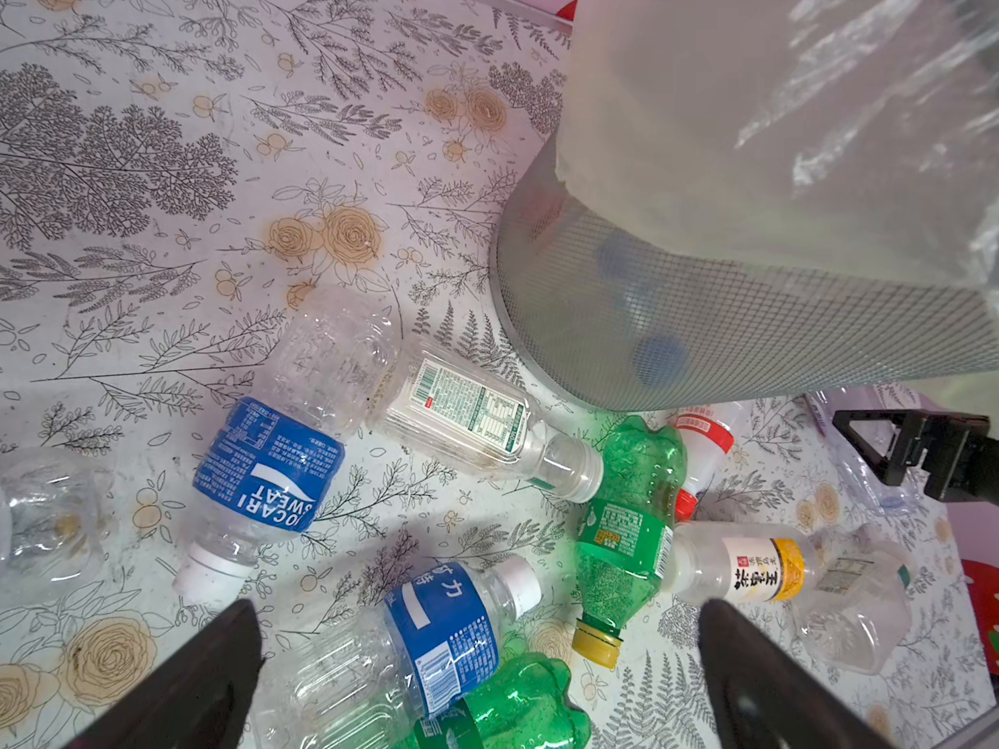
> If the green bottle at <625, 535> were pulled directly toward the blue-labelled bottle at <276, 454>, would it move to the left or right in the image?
Left
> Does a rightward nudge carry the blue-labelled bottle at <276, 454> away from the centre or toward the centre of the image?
Toward the centre
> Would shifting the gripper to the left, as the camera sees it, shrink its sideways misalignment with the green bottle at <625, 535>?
No
